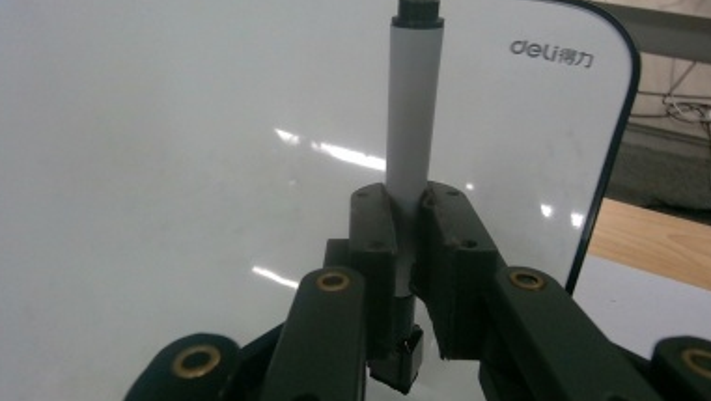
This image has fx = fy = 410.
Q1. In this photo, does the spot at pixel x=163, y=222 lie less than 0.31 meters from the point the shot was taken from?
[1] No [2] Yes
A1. [2]

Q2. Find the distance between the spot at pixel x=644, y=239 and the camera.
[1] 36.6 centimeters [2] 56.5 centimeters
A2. [1]

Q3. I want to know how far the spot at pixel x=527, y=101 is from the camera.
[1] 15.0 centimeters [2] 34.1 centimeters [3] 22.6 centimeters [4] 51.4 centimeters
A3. [1]

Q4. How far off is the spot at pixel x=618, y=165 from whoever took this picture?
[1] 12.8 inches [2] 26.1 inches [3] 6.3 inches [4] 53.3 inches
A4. [4]

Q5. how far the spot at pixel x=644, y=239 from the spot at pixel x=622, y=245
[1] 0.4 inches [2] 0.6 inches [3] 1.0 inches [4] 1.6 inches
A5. [3]

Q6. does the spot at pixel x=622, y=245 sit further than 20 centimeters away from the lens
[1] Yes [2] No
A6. [1]

